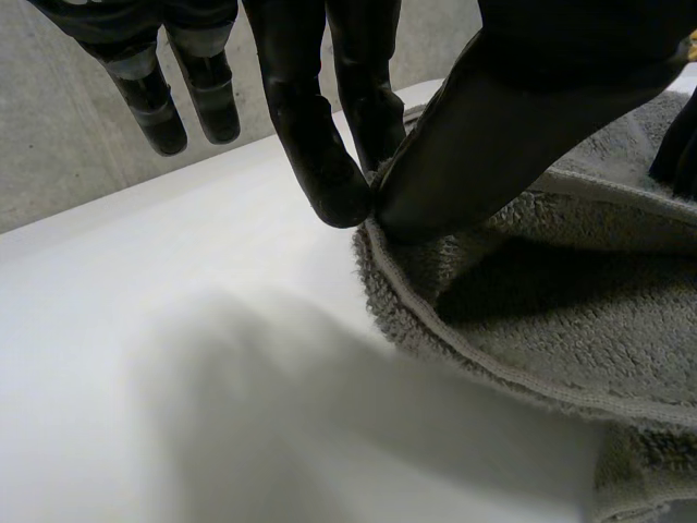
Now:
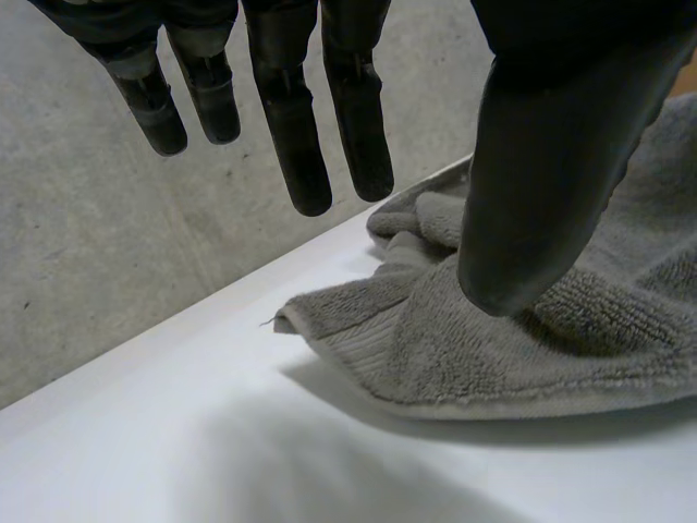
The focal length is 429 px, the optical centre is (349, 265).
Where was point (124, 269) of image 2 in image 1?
[17, 149]
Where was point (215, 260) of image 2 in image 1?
[127, 154]
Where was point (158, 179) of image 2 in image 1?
[60, 49]
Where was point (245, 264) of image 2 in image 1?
[162, 162]
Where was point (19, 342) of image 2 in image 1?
out of view
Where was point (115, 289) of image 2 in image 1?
[6, 169]
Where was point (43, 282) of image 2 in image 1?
out of view
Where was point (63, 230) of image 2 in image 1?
out of view
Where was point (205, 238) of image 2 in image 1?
[116, 127]
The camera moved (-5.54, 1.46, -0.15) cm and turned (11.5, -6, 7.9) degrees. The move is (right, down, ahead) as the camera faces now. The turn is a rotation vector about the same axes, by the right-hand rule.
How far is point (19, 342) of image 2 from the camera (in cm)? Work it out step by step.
In image 1: out of view, so can't triangulate
Depth ≈ 51.7 cm
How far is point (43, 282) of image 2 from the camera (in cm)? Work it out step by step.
In image 1: out of view, so can't triangulate
Depth ≈ 52.9 cm
